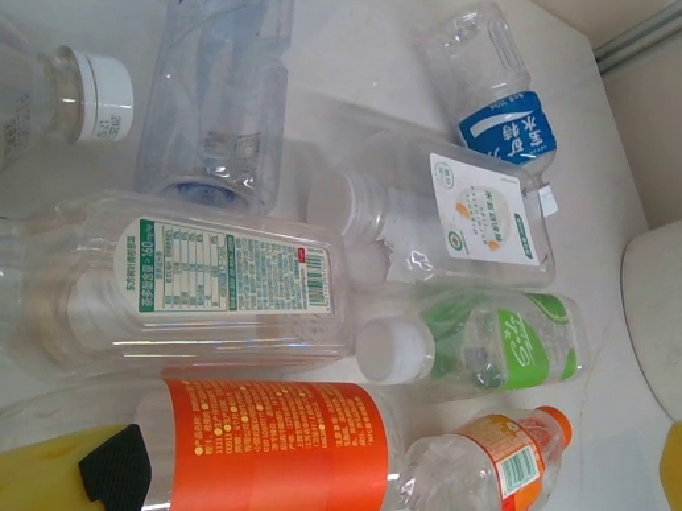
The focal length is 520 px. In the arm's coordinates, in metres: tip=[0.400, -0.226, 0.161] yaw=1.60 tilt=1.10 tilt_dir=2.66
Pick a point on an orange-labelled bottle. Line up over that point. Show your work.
Orange-labelled bottle: pixel (275, 473)
Where the gripper would land: (201, 469)
Error right in the image: about 0.023 m
Error up in the image: about -0.001 m
Image right, in the arm's axes = (cos(yaw), sin(yaw)) = (cos(1.60), sin(1.60)) = (-0.029, 1.000)
Image up, in the arm's axes = (-sin(yaw), cos(yaw)) = (-1.000, -0.029)
Move = error right * image right + error up * image up = 0.023 * (-0.029, 1.000) + (-0.001) * (-1.000, -0.029) = (0.000, 0.023) m
Target = tip + move = (0.400, -0.226) + (0.000, 0.023) = (0.400, -0.203) m
Distance to move = sqrt(0.000^2 + 0.023^2) = 0.023 m
Lined up to begin with (within 0.02 m)? 0.023 >= 0.02, so no
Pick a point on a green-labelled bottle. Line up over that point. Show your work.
Green-labelled bottle: pixel (499, 342)
Where the gripper would land: (201, 469)
Error right in the image: about 0.151 m
Error up in the image: about 0.067 m
Image right, in the arm's axes = (cos(yaw), sin(yaw)) = (cos(1.60), sin(1.60)) = (-0.029, 1.000)
Image up, in the arm's axes = (-sin(yaw), cos(yaw)) = (-1.000, -0.029)
Move = error right * image right + error up * image up = 0.151 * (-0.029, 1.000) + 0.067 * (-1.000, -0.029) = (-0.071, 0.149) m
Target = tip + move = (0.400, -0.226) + (-0.071, 0.149) = (0.329, -0.077) m
Distance to move = sqrt((-0.071)^2 + 0.149^2) = 0.165 m
Lined up to begin with (within 0.02 m)? 0.165 >= 0.02, so no
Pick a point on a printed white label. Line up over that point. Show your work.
Printed white label: pixel (195, 291)
Where the gripper would land: (201, 469)
Error right in the image: about -0.012 m
Error up in the image: about 0.051 m
Image right, in the arm's axes = (cos(yaw), sin(yaw)) = (cos(1.60), sin(1.60)) = (-0.029, 1.000)
Image up, in the arm's axes = (-sin(yaw), cos(yaw)) = (-1.000, -0.029)
Move = error right * image right + error up * image up = -0.012 * (-0.029, 1.000) + 0.051 * (-1.000, -0.029) = (-0.051, -0.013) m
Target = tip + move = (0.400, -0.226) + (-0.051, -0.013) = (0.349, -0.239) m
Distance to move = sqrt((-0.051)^2 + (-0.013)^2) = 0.053 m
Lined up to begin with (within 0.02 m)? 0.053 >= 0.02, so no
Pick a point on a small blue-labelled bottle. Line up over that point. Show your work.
Small blue-labelled bottle: pixel (499, 98)
Where the gripper would land: (201, 469)
Error right in the image: about 0.176 m
Error up in the image: about 0.248 m
Image right, in the arm's axes = (cos(yaw), sin(yaw)) = (cos(1.60), sin(1.60)) = (-0.029, 1.000)
Image up, in the arm's axes = (-sin(yaw), cos(yaw)) = (-1.000, -0.029)
Move = error right * image right + error up * image up = 0.176 * (-0.029, 1.000) + 0.248 * (-1.000, -0.029) = (-0.253, 0.169) m
Target = tip + move = (0.400, -0.226) + (-0.253, 0.169) = (0.147, -0.057) m
Distance to move = sqrt((-0.253)^2 + 0.169^2) = 0.304 m
Lined up to begin with (within 0.02 m)? 0.304 >= 0.02, so no
